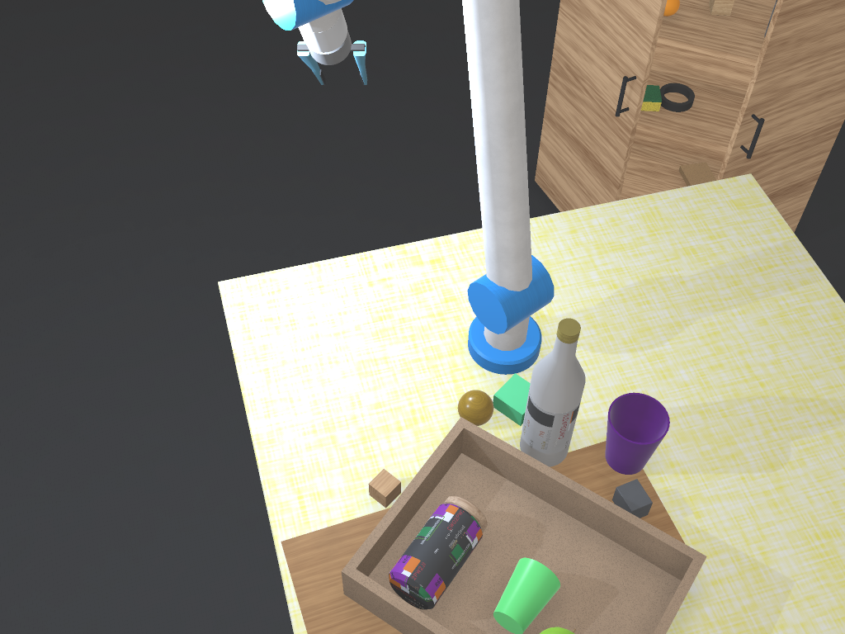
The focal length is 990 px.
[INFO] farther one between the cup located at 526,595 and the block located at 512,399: block
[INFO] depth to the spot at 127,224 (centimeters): 287
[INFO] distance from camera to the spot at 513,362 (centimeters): 161
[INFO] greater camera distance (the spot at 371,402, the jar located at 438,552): spot at 371,402
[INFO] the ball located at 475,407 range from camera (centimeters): 153
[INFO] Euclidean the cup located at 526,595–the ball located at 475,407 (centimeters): 31
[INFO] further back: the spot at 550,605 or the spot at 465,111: spot at 465,111
